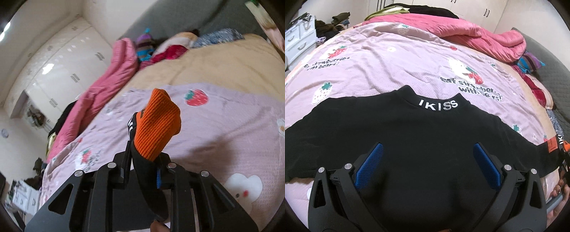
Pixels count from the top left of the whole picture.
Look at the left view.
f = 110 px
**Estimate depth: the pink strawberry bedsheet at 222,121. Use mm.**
165 mm

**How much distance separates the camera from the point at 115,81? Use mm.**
972 mm

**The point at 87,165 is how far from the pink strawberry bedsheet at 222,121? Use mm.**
456 mm

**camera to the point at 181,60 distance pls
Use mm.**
553 mm

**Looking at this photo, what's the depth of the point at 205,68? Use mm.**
337 mm

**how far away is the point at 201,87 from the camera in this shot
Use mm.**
265 mm

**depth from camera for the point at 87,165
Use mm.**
366 mm

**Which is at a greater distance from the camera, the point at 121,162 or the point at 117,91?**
The point at 117,91

